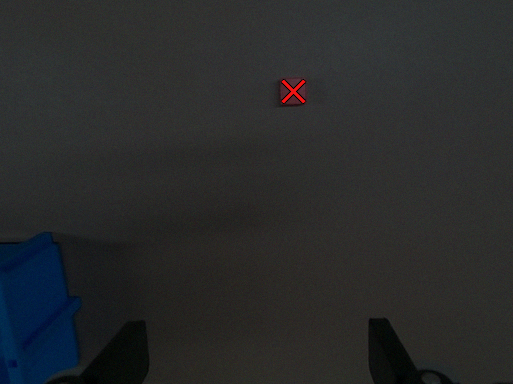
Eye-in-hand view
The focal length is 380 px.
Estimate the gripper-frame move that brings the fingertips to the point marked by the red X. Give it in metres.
0.029 m to the right, 0.151 m up, 0.364 m forward.
